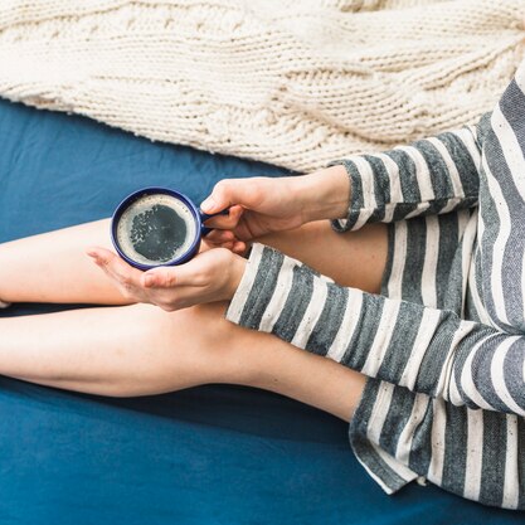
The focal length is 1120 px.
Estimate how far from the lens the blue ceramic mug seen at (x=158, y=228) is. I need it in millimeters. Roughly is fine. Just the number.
1041
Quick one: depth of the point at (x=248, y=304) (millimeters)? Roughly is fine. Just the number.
1068
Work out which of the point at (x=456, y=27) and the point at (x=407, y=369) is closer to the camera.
point at (x=407, y=369)
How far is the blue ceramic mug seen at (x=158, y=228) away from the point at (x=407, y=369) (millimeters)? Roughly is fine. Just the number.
276
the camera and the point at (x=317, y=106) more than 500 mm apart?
Yes.
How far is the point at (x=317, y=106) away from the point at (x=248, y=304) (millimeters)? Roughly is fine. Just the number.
298
